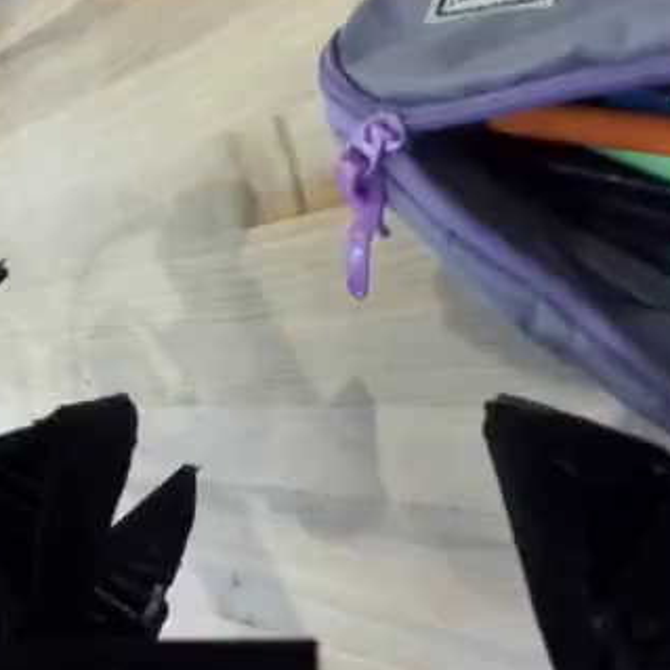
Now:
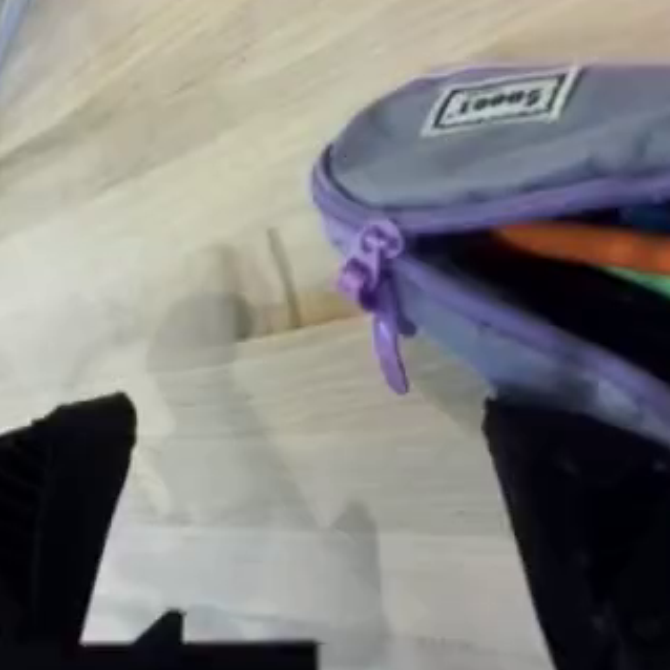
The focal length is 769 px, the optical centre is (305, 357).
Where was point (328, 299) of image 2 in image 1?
[332, 185]
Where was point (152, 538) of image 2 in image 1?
[164, 418]
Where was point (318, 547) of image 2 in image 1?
[319, 423]
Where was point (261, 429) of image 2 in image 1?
[267, 313]
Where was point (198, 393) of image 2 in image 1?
[207, 280]
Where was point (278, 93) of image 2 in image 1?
out of view
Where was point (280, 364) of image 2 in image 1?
[286, 250]
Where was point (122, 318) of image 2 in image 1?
[133, 207]
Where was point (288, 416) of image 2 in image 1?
[293, 300]
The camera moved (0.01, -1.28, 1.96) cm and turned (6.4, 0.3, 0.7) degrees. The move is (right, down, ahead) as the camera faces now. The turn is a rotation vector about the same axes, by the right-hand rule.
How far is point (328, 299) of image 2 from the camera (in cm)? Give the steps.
Match in image 1: (332, 185)
Lens distortion: small
With the camera's turn undone = (332, 185) rotated by (-6.4, -0.3, -0.7) degrees = (326, 273)
Parallax in y = 273 - 299 = -26 px
Pixels from centre = 273 - 357 = -84 px
Depth = (focal length × move down - pixels from centre × move ahead) / parallax = (769 × (-1.28) - (-84) × 1.96) / (-26) = (-984.32 - (-164.64)) / (-26) = -819.68 / (-26) = 31.5 cm
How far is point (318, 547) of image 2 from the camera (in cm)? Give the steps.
Match in image 1: (319, 423)
Lens distortion: small
With the camera's turn undone = (319, 423) rotated by (-6.4, -0.3, -0.7) degrees = (317, 511)
Parallax in y = 511 - 547 = -36 px
Pixels from centre = 511 - 357 = 154 px
Depth = (focal length × move down - pixels from centre × move ahead) / parallax = (769 × (-1.28) - 154 × 1.96) / (-36) = (-984.32 - 301.84) / (-36) = -1286.16 / (-36) = 35.7 cm
